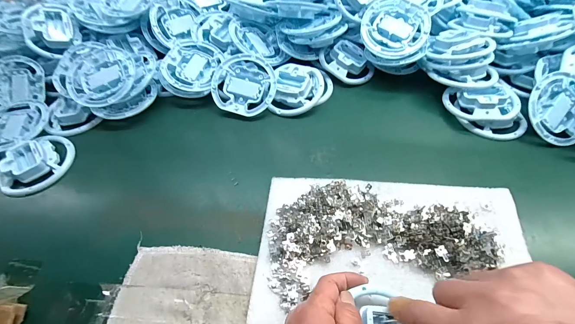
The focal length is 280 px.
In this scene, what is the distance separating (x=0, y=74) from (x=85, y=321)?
18.98 inches

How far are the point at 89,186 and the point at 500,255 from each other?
0.545 metres

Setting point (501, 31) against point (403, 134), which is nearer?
point (403, 134)

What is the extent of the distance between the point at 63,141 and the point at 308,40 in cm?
42.8

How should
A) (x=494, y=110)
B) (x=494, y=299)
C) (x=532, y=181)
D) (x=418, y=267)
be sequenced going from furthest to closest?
(x=494, y=110) > (x=532, y=181) > (x=418, y=267) > (x=494, y=299)

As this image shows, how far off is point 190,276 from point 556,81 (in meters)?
0.579

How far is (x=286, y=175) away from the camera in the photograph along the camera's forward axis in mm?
386

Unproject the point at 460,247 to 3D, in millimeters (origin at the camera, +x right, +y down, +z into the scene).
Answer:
(190, 94, 299)

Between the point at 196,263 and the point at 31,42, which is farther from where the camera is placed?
the point at 31,42

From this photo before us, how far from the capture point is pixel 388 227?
32.2 centimetres

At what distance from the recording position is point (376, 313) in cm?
24.3

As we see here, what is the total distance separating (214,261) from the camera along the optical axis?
315mm

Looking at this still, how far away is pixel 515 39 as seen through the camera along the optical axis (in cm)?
47.0

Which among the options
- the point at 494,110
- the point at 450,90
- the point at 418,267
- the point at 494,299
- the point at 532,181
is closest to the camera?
the point at 494,299

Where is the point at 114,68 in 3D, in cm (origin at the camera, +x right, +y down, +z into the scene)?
(-28.5, -15.2, 46.8)

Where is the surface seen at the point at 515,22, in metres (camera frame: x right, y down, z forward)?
(0.396, -0.242, 0.481)

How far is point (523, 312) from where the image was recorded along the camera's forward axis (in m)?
0.153

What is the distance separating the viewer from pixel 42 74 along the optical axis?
0.499 meters

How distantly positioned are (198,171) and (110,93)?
0.198 metres

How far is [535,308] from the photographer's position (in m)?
0.155

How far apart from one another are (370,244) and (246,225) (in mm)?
151

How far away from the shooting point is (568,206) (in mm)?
349

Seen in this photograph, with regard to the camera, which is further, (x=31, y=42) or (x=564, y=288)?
(x=31, y=42)
